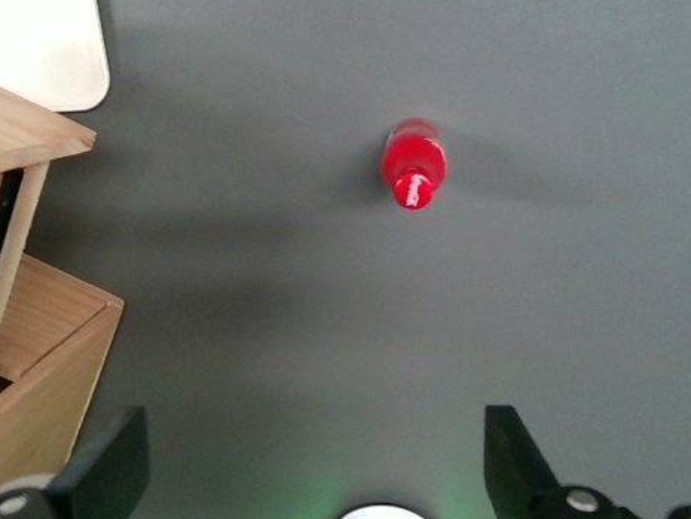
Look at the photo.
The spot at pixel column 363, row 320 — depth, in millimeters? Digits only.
642
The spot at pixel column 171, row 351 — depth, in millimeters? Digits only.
682
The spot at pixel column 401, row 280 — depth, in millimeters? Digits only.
620
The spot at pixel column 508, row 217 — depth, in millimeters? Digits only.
583
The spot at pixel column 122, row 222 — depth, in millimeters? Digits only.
627
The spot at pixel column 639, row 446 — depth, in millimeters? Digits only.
667
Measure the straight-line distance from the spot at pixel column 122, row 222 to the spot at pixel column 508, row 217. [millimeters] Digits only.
414
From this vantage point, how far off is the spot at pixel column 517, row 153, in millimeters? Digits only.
558
